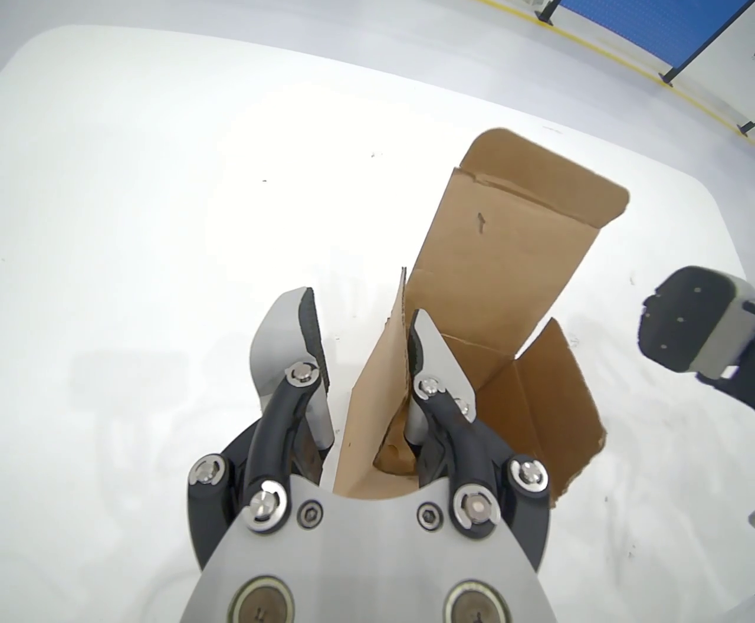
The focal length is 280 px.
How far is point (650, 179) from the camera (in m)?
0.389
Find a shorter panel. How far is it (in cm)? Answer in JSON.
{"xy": [560, 407], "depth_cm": 12.1}
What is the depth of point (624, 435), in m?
0.252
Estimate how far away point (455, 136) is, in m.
0.317
